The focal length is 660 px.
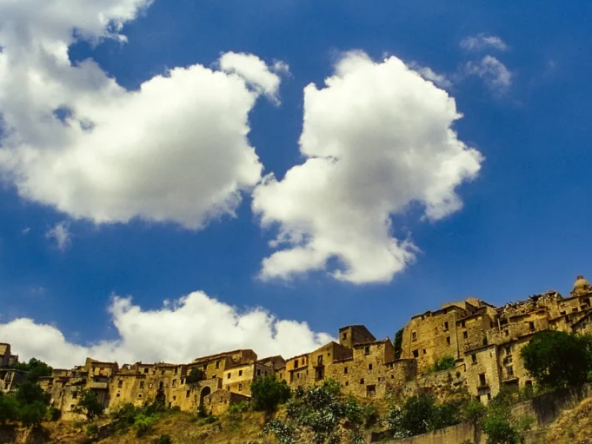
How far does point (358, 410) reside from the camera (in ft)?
175

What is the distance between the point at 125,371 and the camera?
79.9 m

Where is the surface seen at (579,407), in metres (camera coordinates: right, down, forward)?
(14.70, 9.61, 34.16)

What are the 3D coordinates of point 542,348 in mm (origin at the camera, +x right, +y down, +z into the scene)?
(15216, 7857, 40761)

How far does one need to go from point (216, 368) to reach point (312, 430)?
24856 millimetres

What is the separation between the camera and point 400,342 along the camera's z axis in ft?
222

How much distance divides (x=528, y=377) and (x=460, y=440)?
12.4 meters

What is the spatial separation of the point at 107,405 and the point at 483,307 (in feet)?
141

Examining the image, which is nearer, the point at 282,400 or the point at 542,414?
the point at 542,414

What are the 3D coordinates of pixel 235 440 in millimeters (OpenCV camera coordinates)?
(-5098, 18378, 55435)

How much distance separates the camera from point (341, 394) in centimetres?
5978

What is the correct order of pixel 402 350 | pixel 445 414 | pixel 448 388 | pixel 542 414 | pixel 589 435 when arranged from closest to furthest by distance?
pixel 589 435 → pixel 542 414 → pixel 445 414 → pixel 448 388 → pixel 402 350

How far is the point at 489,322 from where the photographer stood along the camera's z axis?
60326 millimetres

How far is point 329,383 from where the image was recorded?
61541 mm

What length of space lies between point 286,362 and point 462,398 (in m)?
25.1

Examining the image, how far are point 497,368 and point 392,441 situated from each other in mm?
13587

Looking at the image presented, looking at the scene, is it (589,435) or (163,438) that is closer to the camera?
(589,435)

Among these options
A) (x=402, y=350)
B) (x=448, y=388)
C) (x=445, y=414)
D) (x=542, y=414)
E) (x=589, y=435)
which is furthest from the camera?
(x=402, y=350)

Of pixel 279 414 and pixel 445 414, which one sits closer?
pixel 445 414

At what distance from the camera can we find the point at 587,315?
159 ft

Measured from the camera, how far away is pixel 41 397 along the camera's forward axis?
72.6 meters

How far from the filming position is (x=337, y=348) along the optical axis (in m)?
66.8

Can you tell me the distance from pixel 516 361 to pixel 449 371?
20.7 feet
